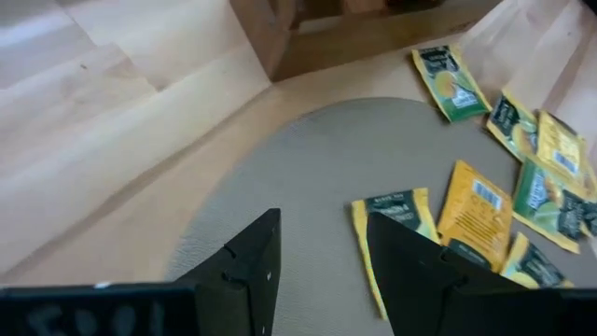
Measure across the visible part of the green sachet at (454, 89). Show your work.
Physical size ≈ 7.4 cm
Endpoints: (430, 48), (469, 115)
Size in pixels = √((469 − 430)² + (115 − 48)²) = 78 px
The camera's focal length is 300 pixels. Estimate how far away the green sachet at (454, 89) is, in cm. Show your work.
Distance from the camera = focal length × physical size ÷ size in pixels = 300 × 7.4 ÷ 78 = 28.5 cm
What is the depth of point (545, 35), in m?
0.37
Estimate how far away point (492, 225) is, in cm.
23.7
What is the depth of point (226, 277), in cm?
6.1
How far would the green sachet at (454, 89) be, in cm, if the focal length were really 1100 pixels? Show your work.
Distance from the camera = focal length × physical size ÷ size in pixels = 1100 × 7.4 ÷ 78 = 104.4 cm
